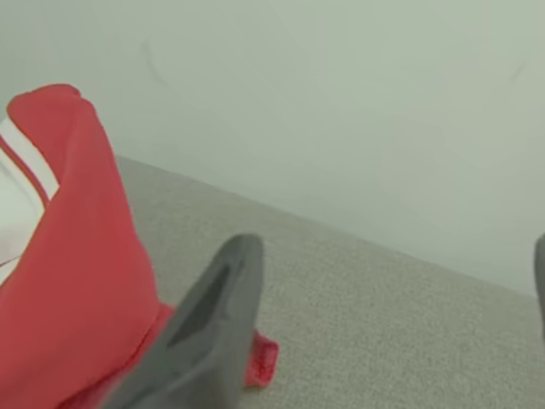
Q1. How far back from the lens is the spot at pixel (x=318, y=52)?
1. 59.5 cm
2. 27.2 cm
A1. 1

Q2. Depth comparison between the spot at pixel (x=351, y=128) and the spot at pixel (x=84, y=287): which is farther?
1. the spot at pixel (x=84, y=287)
2. the spot at pixel (x=351, y=128)
A2. 2

Q3. For this image, determine the depth of the spot at pixel (x=174, y=75).
1. 38.6 cm
2. 63.3 cm
A3. 2

